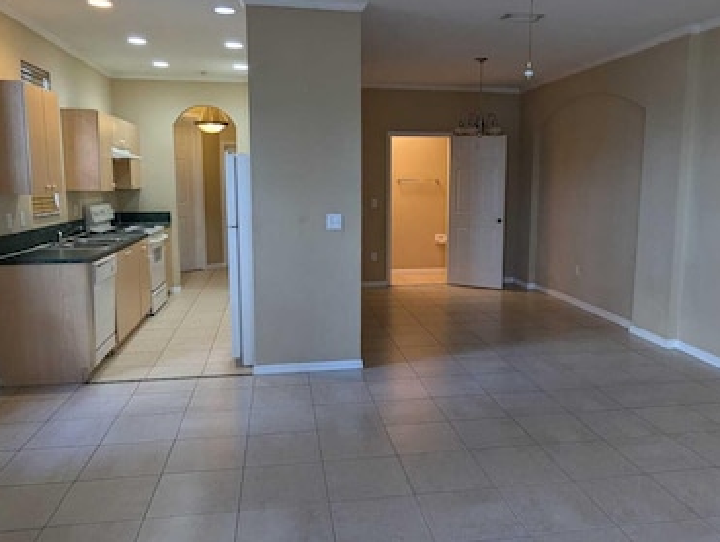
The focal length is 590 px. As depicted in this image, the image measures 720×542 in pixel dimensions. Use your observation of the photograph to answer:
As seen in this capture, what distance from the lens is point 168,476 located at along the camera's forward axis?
2956 millimetres

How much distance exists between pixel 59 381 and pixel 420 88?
18.0 ft

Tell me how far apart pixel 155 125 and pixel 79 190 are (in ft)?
6.74

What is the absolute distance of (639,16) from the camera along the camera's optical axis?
4302mm

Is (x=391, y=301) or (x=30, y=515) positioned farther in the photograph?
(x=391, y=301)

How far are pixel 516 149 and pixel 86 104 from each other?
5.27 metres

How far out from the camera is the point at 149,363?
4746 millimetres

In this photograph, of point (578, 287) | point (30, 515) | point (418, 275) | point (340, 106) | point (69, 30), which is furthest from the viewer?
point (418, 275)

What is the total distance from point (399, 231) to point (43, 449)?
6480 millimetres

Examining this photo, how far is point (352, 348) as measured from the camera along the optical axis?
15.0 ft

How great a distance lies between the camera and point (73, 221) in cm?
587

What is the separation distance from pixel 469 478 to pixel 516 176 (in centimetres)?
588

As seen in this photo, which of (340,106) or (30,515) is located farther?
(340,106)

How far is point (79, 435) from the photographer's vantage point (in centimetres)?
345

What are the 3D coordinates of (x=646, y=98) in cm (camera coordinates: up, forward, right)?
(156, 518, 260)

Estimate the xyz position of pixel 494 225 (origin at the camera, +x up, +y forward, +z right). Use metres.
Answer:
(0.61, 7.67, 1.79)

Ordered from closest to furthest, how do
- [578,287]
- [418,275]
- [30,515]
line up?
[30,515], [578,287], [418,275]

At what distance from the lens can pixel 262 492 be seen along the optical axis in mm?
2799

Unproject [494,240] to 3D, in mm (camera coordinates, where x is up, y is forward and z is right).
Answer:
(403, 7720, 1805)

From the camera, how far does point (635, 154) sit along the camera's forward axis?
5586 mm

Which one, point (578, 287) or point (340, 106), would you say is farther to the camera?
point (578, 287)

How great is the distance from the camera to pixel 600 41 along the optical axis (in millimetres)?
5139

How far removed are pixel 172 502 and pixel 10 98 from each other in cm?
288
